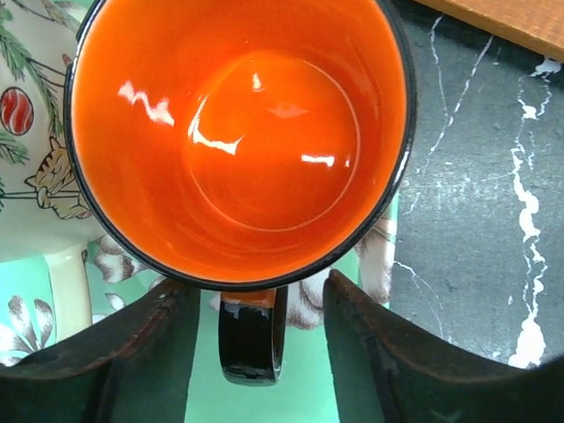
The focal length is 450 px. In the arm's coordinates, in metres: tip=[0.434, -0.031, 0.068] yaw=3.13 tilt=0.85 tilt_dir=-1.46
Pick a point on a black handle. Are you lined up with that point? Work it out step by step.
Black handle: at (251, 342)
Where the gripper would land if it went straight down: (259, 277)
Offset right in the picture ≈ 0.002 m
Offset up in the picture ≈ -0.014 m
Picture right, in the arm's axes = (cos(yaw), sin(yaw)) = (cos(3.13), sin(3.13)) = (-1.000, 0.012)
Picture up, in the arm's axes = (-sin(yaw), cos(yaw)) = (-0.012, -1.000)
Move = offset right × picture right + offset up × picture up = 0.002 × (-1.000, 0.012) + (-0.014) × (-0.012, -1.000) = (-0.002, 0.014) m
New position = tip + move = (0.434, -0.031) + (-0.002, 0.014) = (0.432, -0.017) m
Distance to move = √((-0.002)² + 0.014²) = 0.014 m
Lined up (within 0.02 m)? 0.014 < 0.02, so yes
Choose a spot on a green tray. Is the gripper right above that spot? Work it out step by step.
Green tray: at (281, 418)
Where the gripper would land if it went straight down: (259, 277)
Offset right in the picture ≈ 0.003 m
Offset up in the picture ≈ -0.070 m
Picture right, in the arm's axes = (cos(yaw), sin(yaw)) = (cos(3.13), sin(3.13)) = (-1.000, 0.012)
Picture up, in the arm's axes = (-sin(yaw), cos(yaw)) = (-0.012, -1.000)
Move = offset right × picture right + offset up × picture up = 0.003 × (-1.000, 0.012) + (-0.070) × (-0.012, -1.000) = (-0.002, 0.070) m
New position = tip + move = (0.434, -0.031) + (-0.002, 0.070) = (0.432, 0.039) m
Distance to move = √((-0.002)² + 0.070²) = 0.070 m
Lined up (within 0.02 m)? 0.070 ≥ 0.02, so no
